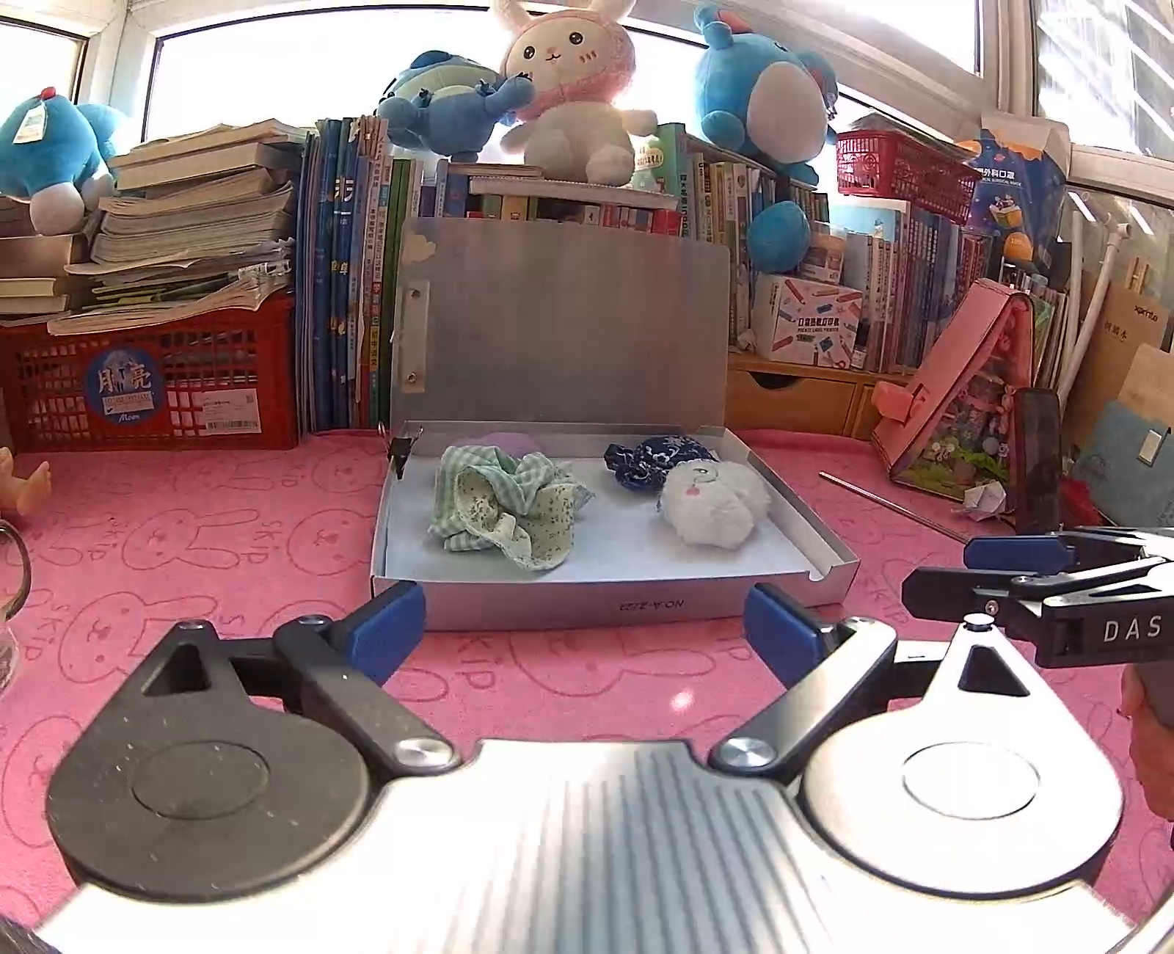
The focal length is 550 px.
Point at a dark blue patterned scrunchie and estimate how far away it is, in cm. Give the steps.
Position in the image: (652, 458)
Endpoints: (611, 471), (712, 454)
Size in the image = √((712 - 611)² + (471 - 454)²) = 102 px
Physical size ≈ 8.8 cm
Depth = focal length × physical size / size in the image = 550 × 8.8 / 102 = 47.5 cm
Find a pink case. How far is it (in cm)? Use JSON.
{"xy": [976, 396], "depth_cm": 48.6}
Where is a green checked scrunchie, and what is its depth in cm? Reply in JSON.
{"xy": [507, 505], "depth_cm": 34.1}
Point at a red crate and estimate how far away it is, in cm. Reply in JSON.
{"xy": [147, 382], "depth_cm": 39.2}
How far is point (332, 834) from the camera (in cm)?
4.2
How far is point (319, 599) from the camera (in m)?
0.284
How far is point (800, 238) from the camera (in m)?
0.528
